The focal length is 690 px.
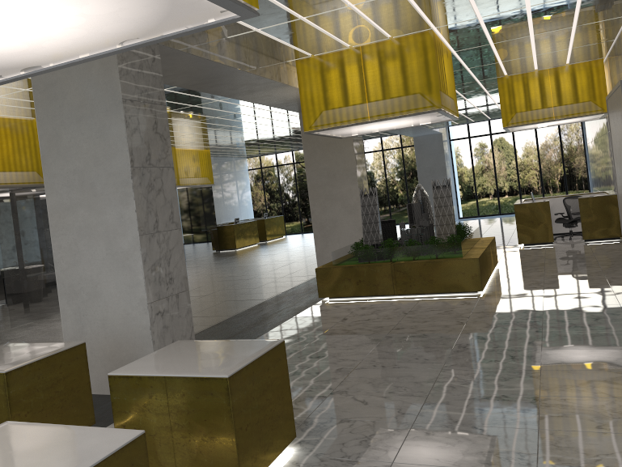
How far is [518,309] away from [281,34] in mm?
6993

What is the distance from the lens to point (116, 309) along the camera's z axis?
9957mm

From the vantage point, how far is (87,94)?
9.79 m

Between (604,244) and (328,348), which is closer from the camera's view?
(328,348)

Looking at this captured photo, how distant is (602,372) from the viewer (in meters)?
9.91

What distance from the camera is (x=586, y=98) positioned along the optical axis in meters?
25.7

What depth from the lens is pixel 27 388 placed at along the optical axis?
7.20 metres

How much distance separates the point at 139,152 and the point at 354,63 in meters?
7.97

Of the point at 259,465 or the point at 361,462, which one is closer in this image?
the point at 259,465

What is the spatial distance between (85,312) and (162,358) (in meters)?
3.66

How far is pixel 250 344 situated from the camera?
7.42 metres

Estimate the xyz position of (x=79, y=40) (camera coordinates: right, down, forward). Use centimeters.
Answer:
(-186, -160, 541)

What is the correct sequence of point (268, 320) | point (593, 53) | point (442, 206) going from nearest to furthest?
point (268, 320) → point (442, 206) → point (593, 53)

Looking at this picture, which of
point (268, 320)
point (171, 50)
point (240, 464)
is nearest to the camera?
point (240, 464)

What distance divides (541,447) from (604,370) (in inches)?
120

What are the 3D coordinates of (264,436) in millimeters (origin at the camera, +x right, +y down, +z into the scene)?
(-458, 1957, 6791)

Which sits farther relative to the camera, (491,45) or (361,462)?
(491,45)

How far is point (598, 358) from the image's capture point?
10639mm

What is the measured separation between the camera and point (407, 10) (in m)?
14.0

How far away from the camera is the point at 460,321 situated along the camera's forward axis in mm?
13881

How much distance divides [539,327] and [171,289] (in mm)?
6296

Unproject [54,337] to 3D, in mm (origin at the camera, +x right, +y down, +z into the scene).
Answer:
(-5967, 2498, 15484)

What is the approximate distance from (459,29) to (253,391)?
12256 mm
